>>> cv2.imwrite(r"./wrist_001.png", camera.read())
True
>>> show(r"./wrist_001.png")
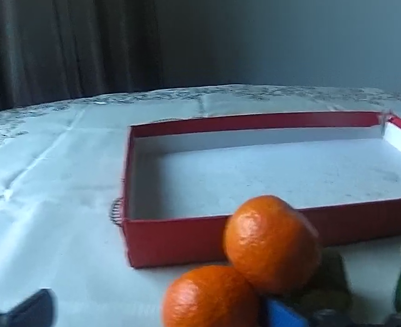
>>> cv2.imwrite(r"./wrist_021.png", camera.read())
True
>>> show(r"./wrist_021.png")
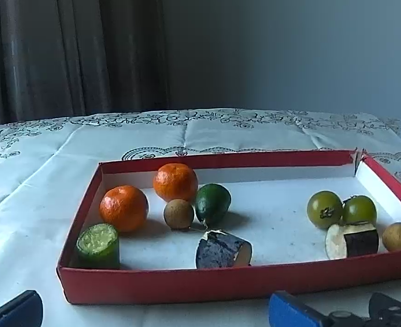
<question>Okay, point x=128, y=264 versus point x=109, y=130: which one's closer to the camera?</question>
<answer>It looks like point x=128, y=264 is nearer.</answer>
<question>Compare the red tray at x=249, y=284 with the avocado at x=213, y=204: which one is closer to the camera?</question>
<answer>Pretty sure it's the red tray.</answer>
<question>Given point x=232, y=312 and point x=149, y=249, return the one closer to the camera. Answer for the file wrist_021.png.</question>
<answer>Going with point x=232, y=312.</answer>
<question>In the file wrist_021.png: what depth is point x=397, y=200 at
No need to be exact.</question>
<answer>320 mm, roughly.</answer>
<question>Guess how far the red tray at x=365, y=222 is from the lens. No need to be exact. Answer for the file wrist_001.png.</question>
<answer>205 mm from the camera.</answer>
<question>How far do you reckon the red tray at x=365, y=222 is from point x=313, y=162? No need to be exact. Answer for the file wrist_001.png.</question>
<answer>Close to 137 mm.</answer>
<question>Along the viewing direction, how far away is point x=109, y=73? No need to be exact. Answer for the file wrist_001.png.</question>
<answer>1191 mm from the camera.</answer>
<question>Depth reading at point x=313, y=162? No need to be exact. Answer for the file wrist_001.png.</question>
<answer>336 mm or so.</answer>
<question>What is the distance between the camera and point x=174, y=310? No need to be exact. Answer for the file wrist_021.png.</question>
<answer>The camera is 216 mm from point x=174, y=310.</answer>
